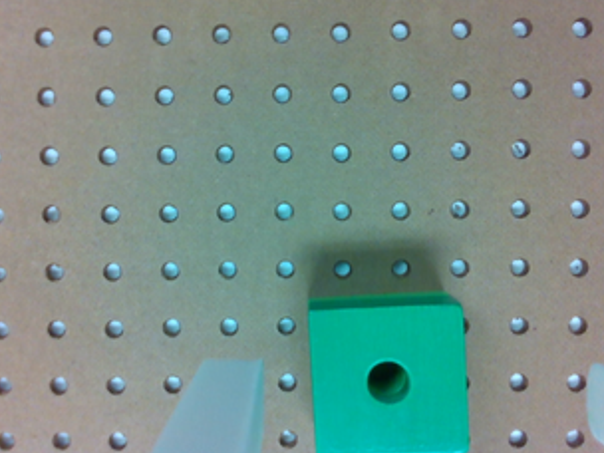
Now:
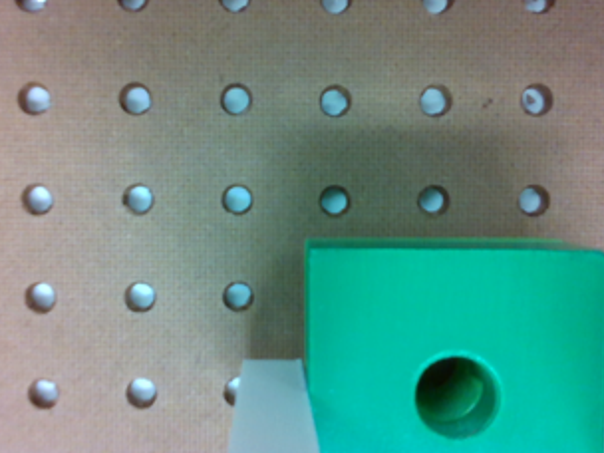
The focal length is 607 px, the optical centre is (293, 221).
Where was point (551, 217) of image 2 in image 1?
[470, 277]
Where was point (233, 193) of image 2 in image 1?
[283, 265]
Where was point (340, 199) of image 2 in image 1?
[346, 267]
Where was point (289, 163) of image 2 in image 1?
[315, 248]
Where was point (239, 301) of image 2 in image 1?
[287, 328]
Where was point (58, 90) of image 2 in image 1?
[182, 208]
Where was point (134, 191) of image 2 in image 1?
[224, 264]
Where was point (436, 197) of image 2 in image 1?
[403, 265]
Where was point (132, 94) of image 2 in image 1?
[224, 208]
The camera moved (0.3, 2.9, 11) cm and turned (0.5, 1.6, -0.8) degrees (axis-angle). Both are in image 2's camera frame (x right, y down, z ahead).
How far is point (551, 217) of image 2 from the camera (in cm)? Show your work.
Same point in image 1: (470, 277)
Lens distortion: small
With the camera's turn undone = (470, 277) rotated by (-0.5, -1.6, 0.8) degrees = (451, 284)
Shift in x = 451 − 551 = -100 px
Pixels from centre = 451 − 293 = 158 px
Depth = (focal length × move right − pixels from centre × move ahead) ÷ shift = (607 × 0.3 − 158 × 11) ÷ (-100) = (182.1 − 1738) ÷ (-100) = -1555.9 ÷ (-100) = 15.6 cm
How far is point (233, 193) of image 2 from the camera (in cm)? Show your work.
Same point in image 1: (283, 265)
Lens distortion: small
With the camera's turn undone = (283, 265) rotated by (-0.5, -1.6, 0.8) degrees = (265, 270)
Shift in y = 270 − 193 = 77 px
Pixels from centre = 270 − 221 = 49 px
Depth = (focal length × move down − pixels from centre × move ahead) ÷ shift = (607 × 2.9 − 49 × 11) ÷ 77 = (1760.3 − 539) ÷ 77 = 1221.3 ÷ 77 = 15.9 cm
